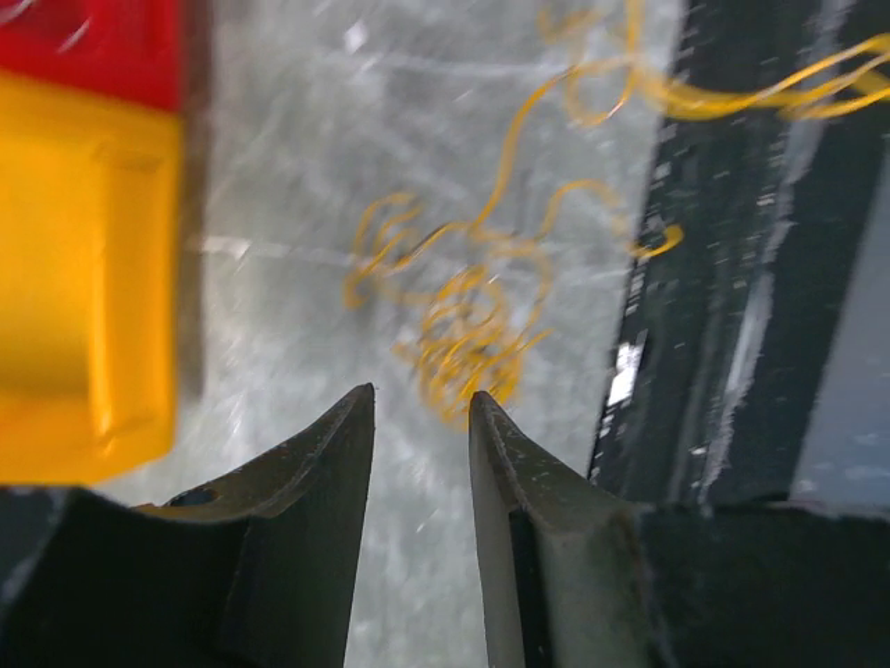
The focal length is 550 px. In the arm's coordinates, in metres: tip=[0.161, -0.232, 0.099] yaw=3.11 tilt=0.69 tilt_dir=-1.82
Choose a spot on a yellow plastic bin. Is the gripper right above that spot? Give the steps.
Yellow plastic bin: at (88, 160)
Going straight down, the gripper lands at: (394, 335)
Error right in the picture ≈ -0.095 m
Error up in the picture ≈ 0.065 m
Picture right, in the arm's axes = (cos(yaw), sin(yaw)) = (cos(3.11), sin(3.11)) = (-1.000, 0.032)
Picture up, in the arm's axes = (-sin(yaw), cos(yaw)) = (-0.032, -1.000)
Move = error right * picture right + error up * picture up = -0.095 * (-1.000, 0.032) + 0.065 * (-0.032, -1.000) = (0.093, -0.068) m
Goal = tip + move = (0.161, -0.232) + (0.093, -0.068) = (0.254, -0.300) m
Length of the move = sqrt(0.093^2 + (-0.068)^2) = 0.115 m
Lined up (within 0.02 m)? 0.115 >= 0.02, so no
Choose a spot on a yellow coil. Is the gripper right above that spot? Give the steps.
Yellow coil: at (470, 348)
Going straight down, the gripper lands at: (394, 335)
Error right in the picture ≈ 0.034 m
Error up in the picture ≈ -0.007 m
Picture right, in the arm's axes = (cos(yaw), sin(yaw)) = (cos(3.11), sin(3.11)) = (-1.000, 0.032)
Picture up, in the arm's axes = (-sin(yaw), cos(yaw)) = (-0.032, -1.000)
Move = error right * picture right + error up * picture up = 0.034 * (-1.000, 0.032) + (-0.007) * (-0.032, -1.000) = (-0.034, 0.008) m
Goal = tip + move = (0.161, -0.232) + (-0.034, 0.008) = (0.127, -0.224) m
Length of the move = sqrt((-0.034)^2 + 0.008^2) = 0.035 m
Lined up (within 0.02 m)? 0.035 >= 0.02, so no
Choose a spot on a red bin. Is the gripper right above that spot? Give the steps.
Red bin: at (109, 48)
Going straight down, the gripper lands at: (394, 335)
Error right in the picture ≈ -0.086 m
Error up in the picture ≈ 0.096 m
Picture right, in the arm's axes = (cos(yaw), sin(yaw)) = (cos(3.11), sin(3.11)) = (-1.000, 0.032)
Picture up, in the arm's axes = (-sin(yaw), cos(yaw)) = (-0.032, -1.000)
Move = error right * picture right + error up * picture up = -0.086 * (-1.000, 0.032) + 0.096 * (-0.032, -1.000) = (0.083, -0.099) m
Goal = tip + move = (0.161, -0.232) + (0.083, -0.099) = (0.244, -0.331) m
Length of the move = sqrt(0.083^2 + (-0.099)^2) = 0.129 m
Lined up (within 0.02 m)? 0.129 >= 0.02, so no
